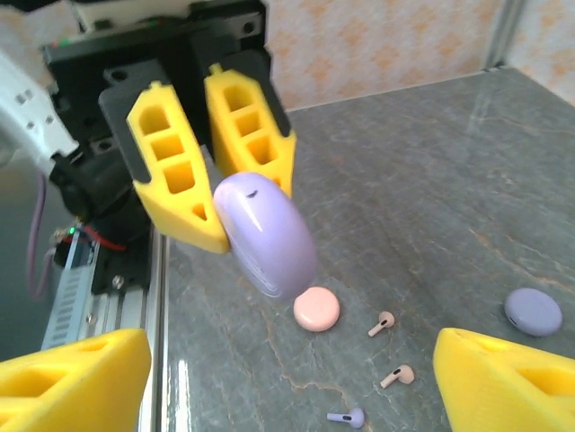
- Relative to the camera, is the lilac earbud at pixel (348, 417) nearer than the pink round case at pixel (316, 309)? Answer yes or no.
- yes
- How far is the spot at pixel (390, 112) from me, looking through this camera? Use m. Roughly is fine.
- 0.64 meters
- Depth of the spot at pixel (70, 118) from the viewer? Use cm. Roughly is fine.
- 15 centimeters
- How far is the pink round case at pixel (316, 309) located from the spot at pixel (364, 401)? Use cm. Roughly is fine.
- 10 centimeters
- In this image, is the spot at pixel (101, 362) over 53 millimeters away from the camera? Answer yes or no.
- yes
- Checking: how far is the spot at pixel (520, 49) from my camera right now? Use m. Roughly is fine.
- 0.72 meters
